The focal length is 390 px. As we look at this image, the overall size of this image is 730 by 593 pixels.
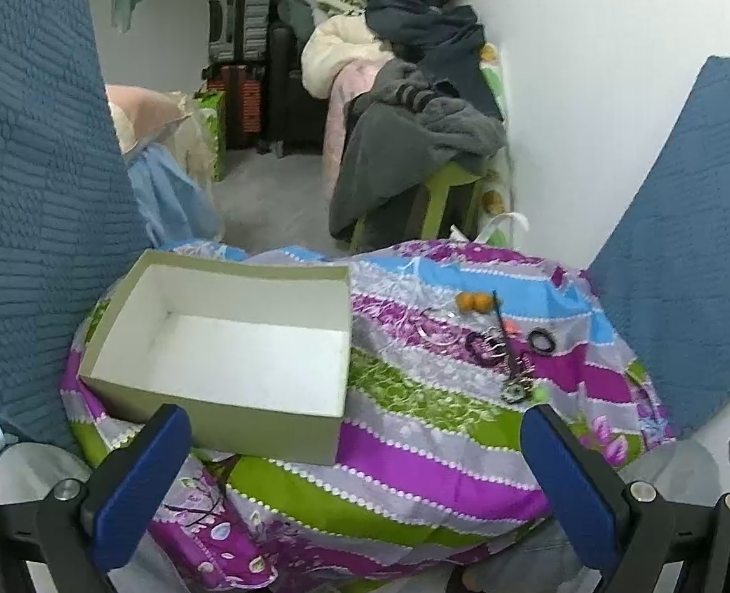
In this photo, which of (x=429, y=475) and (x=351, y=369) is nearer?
(x=429, y=475)

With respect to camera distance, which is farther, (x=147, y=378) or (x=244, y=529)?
(x=147, y=378)

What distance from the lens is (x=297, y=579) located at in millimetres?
571

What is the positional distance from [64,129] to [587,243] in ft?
2.893

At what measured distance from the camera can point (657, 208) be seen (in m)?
0.469

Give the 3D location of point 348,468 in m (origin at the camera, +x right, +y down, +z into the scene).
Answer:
(-0.015, 0.169, 0.359)

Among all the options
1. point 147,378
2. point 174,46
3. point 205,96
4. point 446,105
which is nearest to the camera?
point 147,378

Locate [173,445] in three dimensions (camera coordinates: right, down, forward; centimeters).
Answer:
(-5.4, 4.2, 9.5)

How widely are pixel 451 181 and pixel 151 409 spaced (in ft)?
2.588

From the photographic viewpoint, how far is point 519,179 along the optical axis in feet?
3.186

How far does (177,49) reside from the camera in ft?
5.639

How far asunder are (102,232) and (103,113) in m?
0.144

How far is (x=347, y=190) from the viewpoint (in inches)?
41.46

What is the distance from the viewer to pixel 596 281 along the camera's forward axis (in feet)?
1.960

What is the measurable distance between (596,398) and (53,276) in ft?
2.164

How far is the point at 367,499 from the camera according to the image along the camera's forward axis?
13.31 inches

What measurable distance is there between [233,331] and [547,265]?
52.5cm

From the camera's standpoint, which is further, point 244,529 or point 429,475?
point 429,475

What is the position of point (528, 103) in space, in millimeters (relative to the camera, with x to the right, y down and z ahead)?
(442, -516, 895)

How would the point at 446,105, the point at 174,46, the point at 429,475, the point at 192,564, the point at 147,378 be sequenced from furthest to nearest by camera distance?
1. the point at 174,46
2. the point at 446,105
3. the point at 147,378
4. the point at 429,475
5. the point at 192,564

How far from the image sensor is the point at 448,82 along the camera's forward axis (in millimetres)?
874

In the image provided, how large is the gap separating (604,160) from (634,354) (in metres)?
0.391

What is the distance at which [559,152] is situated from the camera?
787mm
